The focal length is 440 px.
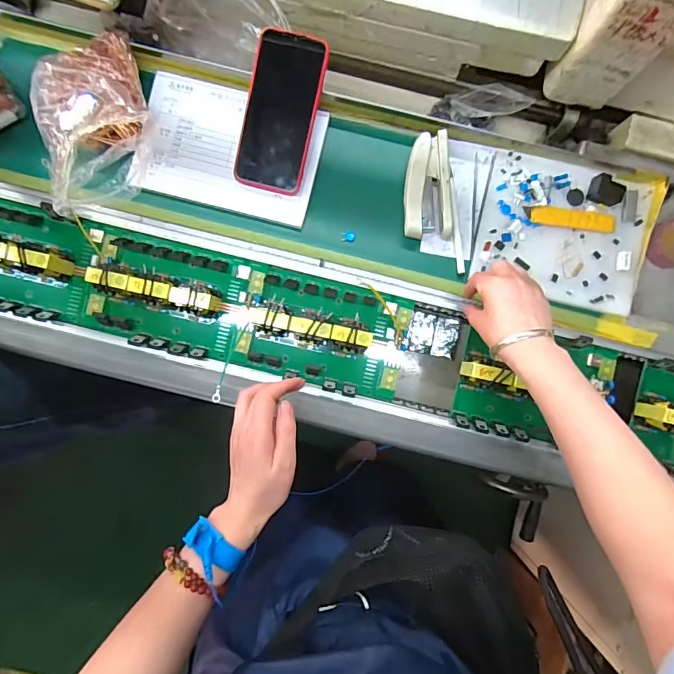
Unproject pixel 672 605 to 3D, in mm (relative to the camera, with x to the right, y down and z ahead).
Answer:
(221, 177, 293)

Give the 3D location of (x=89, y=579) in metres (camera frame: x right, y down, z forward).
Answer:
(-0.819, 0.801, 1.469)

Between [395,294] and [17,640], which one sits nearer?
[395,294]

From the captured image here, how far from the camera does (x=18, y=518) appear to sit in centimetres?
131.9

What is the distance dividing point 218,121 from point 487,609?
58.8cm

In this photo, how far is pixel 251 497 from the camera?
38.2cm

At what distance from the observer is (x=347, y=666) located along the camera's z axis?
0.314 meters

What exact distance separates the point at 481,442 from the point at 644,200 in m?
0.335

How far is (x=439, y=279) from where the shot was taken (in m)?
0.511

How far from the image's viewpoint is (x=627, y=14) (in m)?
0.423

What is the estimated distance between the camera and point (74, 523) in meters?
1.451

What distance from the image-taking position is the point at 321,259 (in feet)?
1.687

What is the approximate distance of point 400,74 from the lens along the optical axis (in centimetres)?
59.8

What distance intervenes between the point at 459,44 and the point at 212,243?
0.378 m

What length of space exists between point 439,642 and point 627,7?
23.85 inches

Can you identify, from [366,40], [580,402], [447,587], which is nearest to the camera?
[580,402]

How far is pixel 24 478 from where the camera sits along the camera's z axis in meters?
1.330

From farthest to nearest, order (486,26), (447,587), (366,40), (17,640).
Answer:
(17,640), (366,40), (486,26), (447,587)

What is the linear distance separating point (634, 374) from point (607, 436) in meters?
0.241

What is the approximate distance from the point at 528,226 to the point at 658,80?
22.1 centimetres

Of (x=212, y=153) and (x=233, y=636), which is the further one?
(x=212, y=153)

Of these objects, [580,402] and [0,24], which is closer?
[580,402]

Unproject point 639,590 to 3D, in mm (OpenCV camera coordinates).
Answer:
(212, 178, 312)
